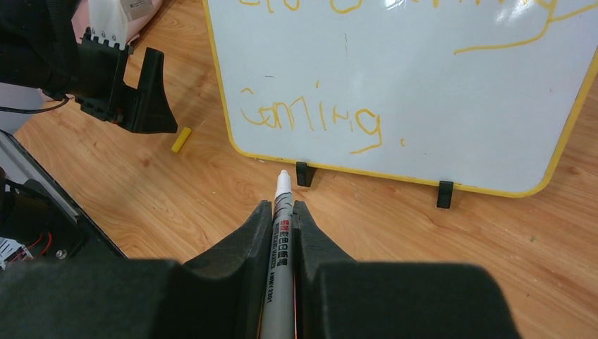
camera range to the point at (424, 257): 31.5 cm
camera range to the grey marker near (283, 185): 17.1 cm
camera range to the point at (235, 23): 31.7 cm
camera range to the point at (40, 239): 44.6 cm
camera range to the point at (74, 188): 49.5 cm
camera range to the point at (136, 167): 47.9 cm
